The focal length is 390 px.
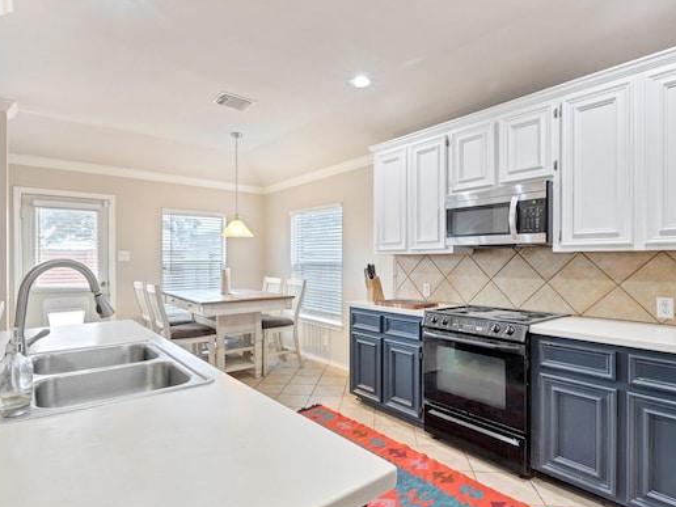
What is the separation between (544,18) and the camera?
2210mm

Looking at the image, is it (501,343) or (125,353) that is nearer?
(125,353)

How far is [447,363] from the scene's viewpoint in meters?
2.69

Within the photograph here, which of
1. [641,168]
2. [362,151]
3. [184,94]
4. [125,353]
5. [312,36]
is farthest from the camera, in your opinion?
[362,151]

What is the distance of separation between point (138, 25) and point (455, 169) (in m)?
2.33

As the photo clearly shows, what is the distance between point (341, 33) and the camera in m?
2.48

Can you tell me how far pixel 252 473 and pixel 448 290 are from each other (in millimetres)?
2895

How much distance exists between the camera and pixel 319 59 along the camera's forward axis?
2.80 m

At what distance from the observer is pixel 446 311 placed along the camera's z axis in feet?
9.24

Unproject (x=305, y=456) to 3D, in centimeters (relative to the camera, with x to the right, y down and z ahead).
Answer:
(-7, 42, 81)

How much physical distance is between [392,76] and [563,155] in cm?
136

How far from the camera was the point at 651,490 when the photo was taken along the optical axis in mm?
1835

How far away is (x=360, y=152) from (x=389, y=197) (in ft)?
3.06

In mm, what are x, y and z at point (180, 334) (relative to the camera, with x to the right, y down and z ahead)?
(-1563, 805, 3907)

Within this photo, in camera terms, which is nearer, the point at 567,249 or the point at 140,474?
the point at 140,474

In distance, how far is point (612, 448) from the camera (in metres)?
1.95

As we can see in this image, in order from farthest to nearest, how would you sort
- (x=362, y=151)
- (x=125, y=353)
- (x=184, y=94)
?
(x=362, y=151) → (x=184, y=94) → (x=125, y=353)

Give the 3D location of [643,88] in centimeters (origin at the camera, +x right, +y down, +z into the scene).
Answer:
(164, -88, 208)

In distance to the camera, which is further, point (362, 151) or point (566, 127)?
point (362, 151)

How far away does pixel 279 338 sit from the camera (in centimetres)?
512

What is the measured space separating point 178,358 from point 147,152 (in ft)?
12.9

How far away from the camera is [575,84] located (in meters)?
2.32

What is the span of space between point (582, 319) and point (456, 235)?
99 cm
